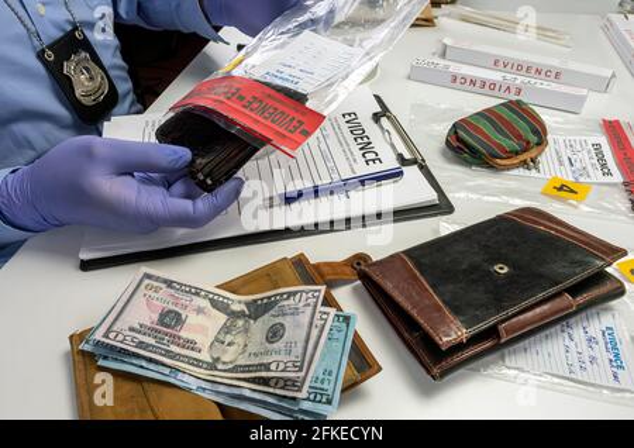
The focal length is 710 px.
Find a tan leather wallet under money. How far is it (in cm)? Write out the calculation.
Pixel: (190, 403)
Edge pixels: (78, 412), (371, 259)
Apparent span = √((371 − 78)² + (412 − 259)²) = 331 px
True span ≈ 21.9 cm
Distance from the camera = focal length × true span / apparent span = 710 × 21.9 / 331 = 47.0 cm
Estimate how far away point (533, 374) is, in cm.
49.5
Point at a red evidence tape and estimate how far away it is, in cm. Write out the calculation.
Pixel: (255, 110)
Edge pixels: (193, 89), (316, 130)
Apparent span = √((316 − 193)² + (130 − 89)²) = 130 px
True span ≈ 10.2 cm
Distance from the camera = focal length × true span / apparent span = 710 × 10.2 / 130 = 55.7 cm
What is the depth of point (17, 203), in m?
0.585
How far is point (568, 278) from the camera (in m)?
0.500
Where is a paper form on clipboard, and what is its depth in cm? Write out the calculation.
Pixel: (266, 178)
Edge pixels: (86, 231), (427, 181)
Apparent span = √((427 − 86)² + (231 − 181)²) = 345 px
True span ≈ 28.7 cm
Distance from the camera = focal length × true span / apparent span = 710 × 28.7 / 345 = 59.1 cm
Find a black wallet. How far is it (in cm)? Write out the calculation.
Pixel: (489, 285)
Edge pixels: (385, 313), (624, 251)
Apparent span = √((624 − 385)² + (313 − 251)²) = 247 px
True span ≈ 17.5 cm
Distance from the camera = focal length × true span / apparent span = 710 × 17.5 / 247 = 50.3 cm
